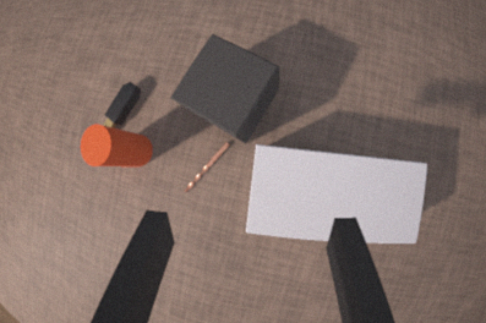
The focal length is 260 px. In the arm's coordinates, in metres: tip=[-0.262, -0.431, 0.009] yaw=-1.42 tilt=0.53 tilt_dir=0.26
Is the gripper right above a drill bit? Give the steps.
Drill bit: pixel (208, 164)
Where the gripper would land: (260, 204)
Gap right in the picture: about -0.041 m
Gap up in the picture: about 0.021 m
Picture right, in the arm's axes = (cos(yaw), sin(yaw)) = (cos(-1.42), sin(-1.42)) = (0.150, -0.989)
Picture up, in the arm's axes = (-sin(yaw), cos(yaw)) = (0.989, 0.150)
Move = gap right * picture right + gap up * picture up = -0.041 * (0.150, -0.989) + 0.021 * (0.989, 0.150) = (0.015, 0.044) m
Target = tip + move = (-0.262, -0.431) + (0.015, 0.044) = (-0.247, -0.387) m
Distance to move = sqrt(0.015^2 + 0.044^2) = 0.046 m
Lined up (within 0.02 m)? 0.046 >= 0.02, so no
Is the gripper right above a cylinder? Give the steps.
Cylinder: pixel (114, 147)
Where the gripper would land: (260, 204)
Gap right in the picture: about -0.090 m
Gap up in the picture: about 0.030 m
Picture right, in the arm's axes = (cos(yaw), sin(yaw)) = (cos(-1.42), sin(-1.42)) = (0.150, -0.989)
Picture up, in the arm's axes = (-sin(yaw), cos(yaw)) = (0.989, 0.150)
Move = gap right * picture right + gap up * picture up = -0.090 * (0.150, -0.989) + 0.030 * (0.989, 0.150) = (0.016, 0.094) m
Target = tip + move = (-0.262, -0.431) + (0.016, 0.094) = (-0.246, -0.337) m
Distance to move = sqrt(0.016^2 + 0.094^2) = 0.095 m
Lined up (within 0.02 m)? 0.095 >= 0.02, so no
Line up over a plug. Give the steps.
Plug: pixel (123, 104)
Where the gripper would land: (260, 204)
Gap right in the picture: about -0.113 m
Gap up in the picture: about 0.066 m
Picture right, in the arm's axes = (cos(yaw), sin(yaw)) = (cos(-1.42), sin(-1.42)) = (0.150, -0.989)
Picture up, in the arm's axes = (-sin(yaw), cos(yaw)) = (0.989, 0.150)
Move = gap right * picture right + gap up * picture up = -0.113 * (0.150, -0.989) + 0.066 * (0.989, 0.150) = (0.048, 0.122) m
Target = tip + move = (-0.262, -0.431) + (0.048, 0.122) = (-0.214, -0.309) m
Distance to move = sqrt(0.048^2 + 0.122^2) = 0.131 m
Lined up already (within 0.02 m)? 0.131 >= 0.02, so no
